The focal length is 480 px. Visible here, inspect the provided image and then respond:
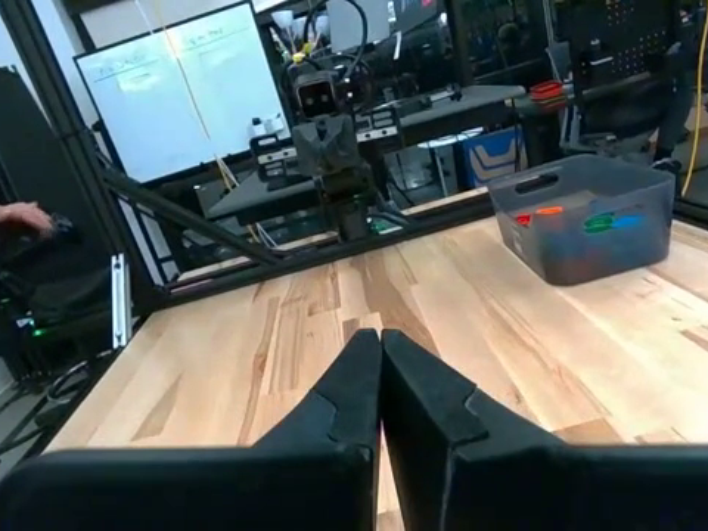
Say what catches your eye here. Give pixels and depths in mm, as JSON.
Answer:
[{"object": "grey bin", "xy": [583, 221], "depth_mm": 469}]

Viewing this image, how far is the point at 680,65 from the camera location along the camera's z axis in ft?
7.274

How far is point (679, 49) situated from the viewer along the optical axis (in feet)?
7.181

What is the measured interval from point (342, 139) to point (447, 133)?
606mm

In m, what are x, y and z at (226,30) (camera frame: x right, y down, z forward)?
(-0.761, -1.401, 2.814)

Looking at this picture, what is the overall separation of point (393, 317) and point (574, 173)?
324 millimetres

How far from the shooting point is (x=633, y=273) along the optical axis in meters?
0.481

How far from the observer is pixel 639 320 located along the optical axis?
408mm

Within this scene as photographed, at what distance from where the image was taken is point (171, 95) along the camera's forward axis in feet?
9.471

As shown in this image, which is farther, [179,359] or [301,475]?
[179,359]

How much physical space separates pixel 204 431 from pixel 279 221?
79.8cm

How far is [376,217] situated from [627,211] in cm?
40.4

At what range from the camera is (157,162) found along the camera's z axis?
300.0 centimetres

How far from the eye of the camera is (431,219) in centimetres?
78.6

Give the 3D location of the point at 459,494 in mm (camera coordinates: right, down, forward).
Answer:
(12, 27, 57)

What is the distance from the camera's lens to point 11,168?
2082mm

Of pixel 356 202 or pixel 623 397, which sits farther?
pixel 356 202

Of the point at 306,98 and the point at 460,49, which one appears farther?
the point at 460,49
